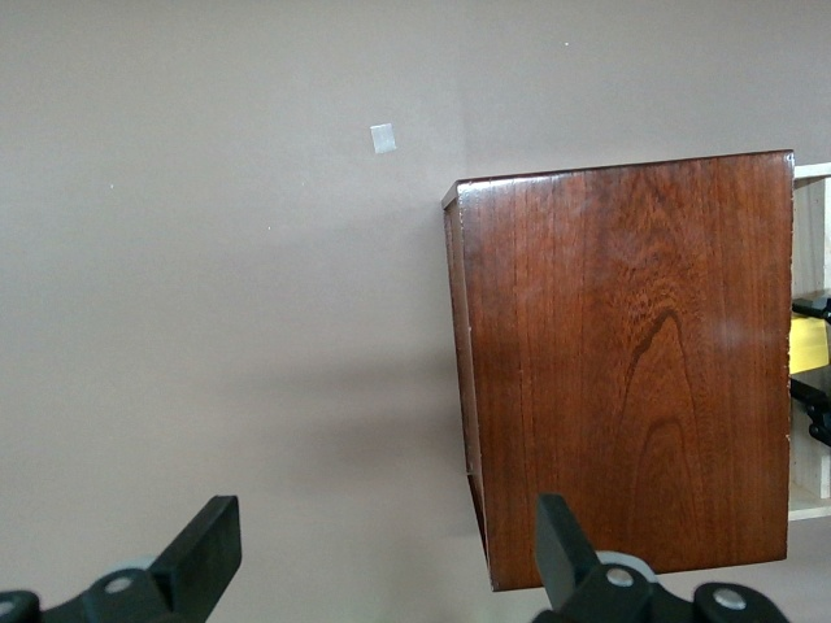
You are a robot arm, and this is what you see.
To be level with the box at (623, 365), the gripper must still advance 0.235 meters.
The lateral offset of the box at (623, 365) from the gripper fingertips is 0.172 meters to the right.
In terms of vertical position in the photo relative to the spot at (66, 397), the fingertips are further down.
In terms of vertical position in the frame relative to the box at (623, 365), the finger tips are further down.
